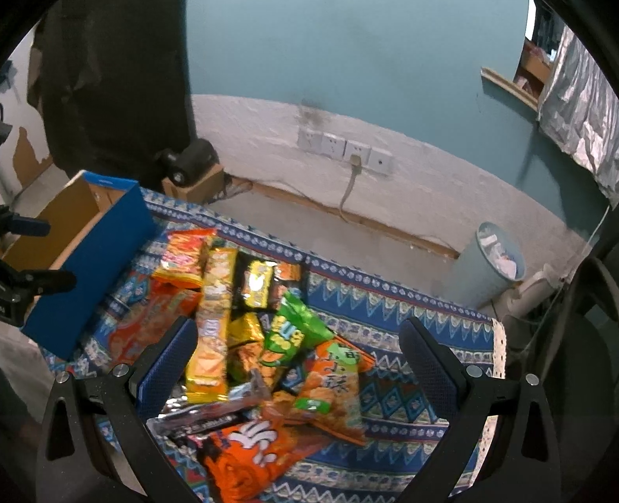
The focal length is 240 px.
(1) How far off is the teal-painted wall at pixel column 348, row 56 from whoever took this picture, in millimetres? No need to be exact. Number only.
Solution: 532
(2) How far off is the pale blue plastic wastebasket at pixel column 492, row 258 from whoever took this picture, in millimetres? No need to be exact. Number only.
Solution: 595
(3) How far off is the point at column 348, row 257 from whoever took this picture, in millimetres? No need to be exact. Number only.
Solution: 880
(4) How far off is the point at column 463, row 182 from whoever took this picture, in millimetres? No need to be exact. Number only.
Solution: 680
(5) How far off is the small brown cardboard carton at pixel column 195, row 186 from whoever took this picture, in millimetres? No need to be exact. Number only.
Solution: 869
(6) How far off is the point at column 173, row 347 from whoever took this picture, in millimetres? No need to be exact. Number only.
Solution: 79
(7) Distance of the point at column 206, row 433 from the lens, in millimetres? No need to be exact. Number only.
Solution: 187
